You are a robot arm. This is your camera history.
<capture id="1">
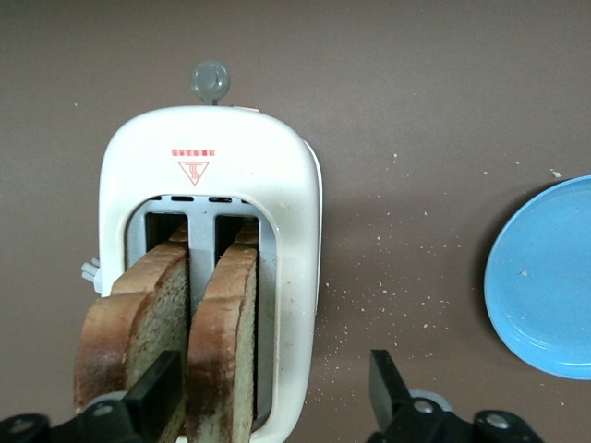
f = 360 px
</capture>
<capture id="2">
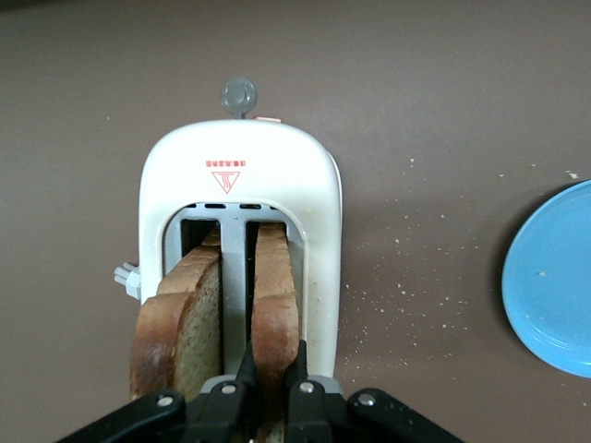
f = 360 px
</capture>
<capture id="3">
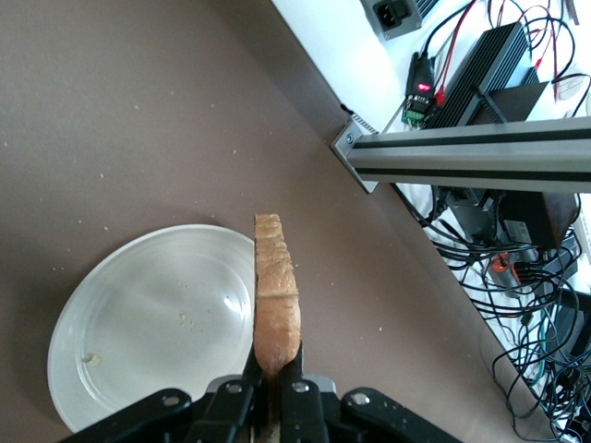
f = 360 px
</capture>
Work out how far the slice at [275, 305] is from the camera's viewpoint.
Estimated at 5.4 in.

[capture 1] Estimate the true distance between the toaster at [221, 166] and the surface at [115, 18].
Just about 10.2 in.

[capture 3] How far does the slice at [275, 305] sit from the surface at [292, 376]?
Looks like 1.0 in.

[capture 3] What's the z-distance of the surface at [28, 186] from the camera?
Estimated at 9.7 in.

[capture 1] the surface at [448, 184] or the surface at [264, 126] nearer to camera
The surface at [264, 126], by the look of it.

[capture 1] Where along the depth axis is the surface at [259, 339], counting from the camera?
It's roughly 8.5 in from the lens.

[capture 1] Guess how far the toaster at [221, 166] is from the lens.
Around 7.7 in.

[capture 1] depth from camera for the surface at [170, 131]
7.7 in, roughly.

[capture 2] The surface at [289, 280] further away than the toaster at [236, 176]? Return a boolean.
False

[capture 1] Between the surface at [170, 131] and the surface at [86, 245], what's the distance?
Around 9.8 in.

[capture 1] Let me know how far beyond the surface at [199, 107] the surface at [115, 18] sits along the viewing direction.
I'd say 5.5 in.

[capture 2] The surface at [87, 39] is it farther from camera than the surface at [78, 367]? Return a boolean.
False

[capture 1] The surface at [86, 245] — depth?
The camera is 14.8 in from the surface at [86, 245].

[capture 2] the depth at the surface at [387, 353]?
15.3 in.

